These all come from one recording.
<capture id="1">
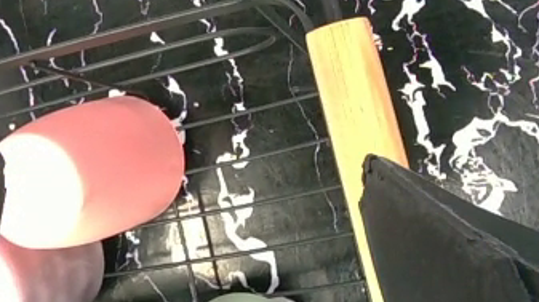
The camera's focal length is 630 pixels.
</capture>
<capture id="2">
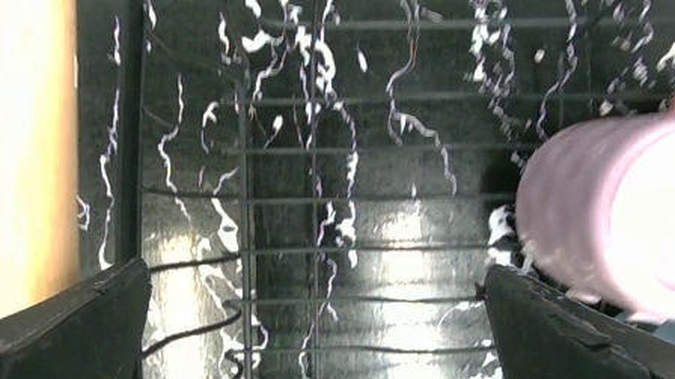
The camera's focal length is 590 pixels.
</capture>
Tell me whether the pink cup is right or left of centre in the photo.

right

